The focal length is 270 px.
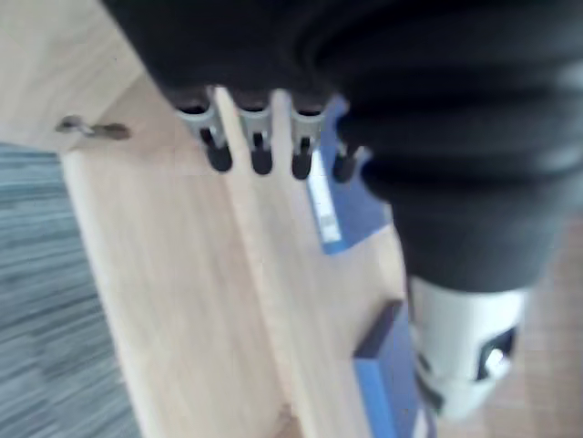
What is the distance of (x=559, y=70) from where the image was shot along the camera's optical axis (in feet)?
0.12

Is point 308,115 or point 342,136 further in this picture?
point 308,115

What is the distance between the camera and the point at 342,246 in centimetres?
39.5

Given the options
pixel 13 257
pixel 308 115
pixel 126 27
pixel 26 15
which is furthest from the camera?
pixel 13 257

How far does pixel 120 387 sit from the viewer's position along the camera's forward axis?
0.56 meters

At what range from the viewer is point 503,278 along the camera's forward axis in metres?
0.06

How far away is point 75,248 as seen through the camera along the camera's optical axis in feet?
1.77

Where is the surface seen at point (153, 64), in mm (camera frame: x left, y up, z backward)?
(38, 43, -73)

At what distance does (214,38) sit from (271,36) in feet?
0.05

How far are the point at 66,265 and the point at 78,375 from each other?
20.5 centimetres

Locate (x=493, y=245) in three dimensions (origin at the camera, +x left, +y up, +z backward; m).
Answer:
(-0.039, -0.004, -0.055)

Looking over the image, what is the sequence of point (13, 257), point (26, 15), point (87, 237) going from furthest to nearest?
point (87, 237) → point (13, 257) → point (26, 15)

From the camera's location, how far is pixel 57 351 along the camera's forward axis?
491 millimetres

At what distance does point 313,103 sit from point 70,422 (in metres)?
0.69

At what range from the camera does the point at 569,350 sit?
491 mm

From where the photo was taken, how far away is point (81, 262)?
1.786 feet

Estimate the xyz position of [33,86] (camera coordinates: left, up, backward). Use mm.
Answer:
(319, 168, -328)

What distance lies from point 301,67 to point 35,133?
565 mm

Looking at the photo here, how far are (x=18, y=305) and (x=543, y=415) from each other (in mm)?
979

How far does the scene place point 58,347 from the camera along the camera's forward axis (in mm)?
493

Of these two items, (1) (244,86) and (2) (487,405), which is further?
(2) (487,405)

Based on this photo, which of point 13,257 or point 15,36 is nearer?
point 15,36

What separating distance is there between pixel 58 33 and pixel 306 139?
0.31 meters
